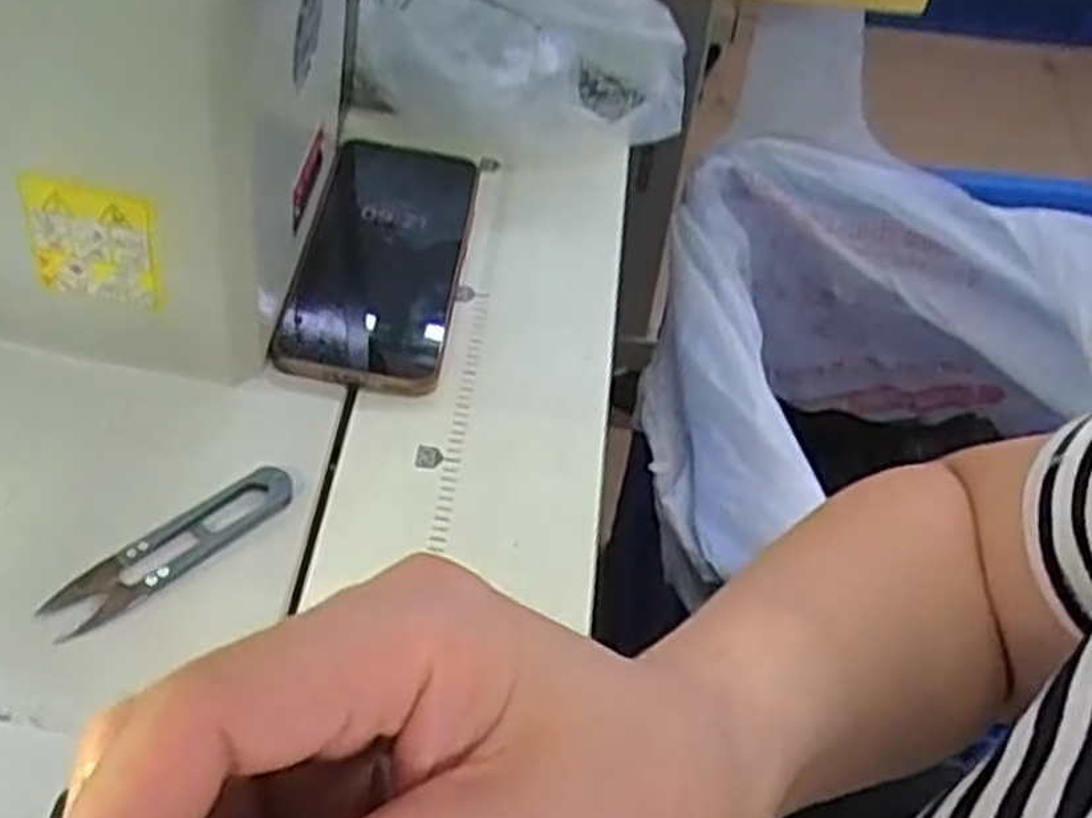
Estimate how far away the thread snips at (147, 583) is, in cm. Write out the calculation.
Edge pixels: (42, 615), (283, 468)
Actual size ≈ 11.0 cm
Size in pixels = √((283 − 42)² + (615 − 468)²) = 282 px
Focal length ≈ 1040 px
Distance = focal length × actual size / size in pixels = 1040 × 11.0 / 282 = 40.6 cm
